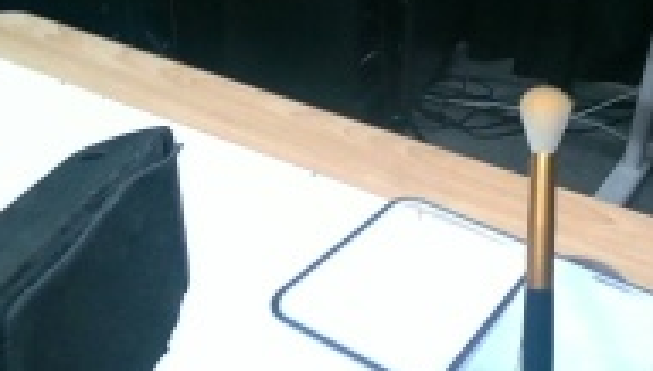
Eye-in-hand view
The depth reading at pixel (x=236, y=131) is 495 mm.
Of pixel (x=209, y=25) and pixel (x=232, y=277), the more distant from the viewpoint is pixel (x=209, y=25).
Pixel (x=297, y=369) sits 183 mm from the camera.
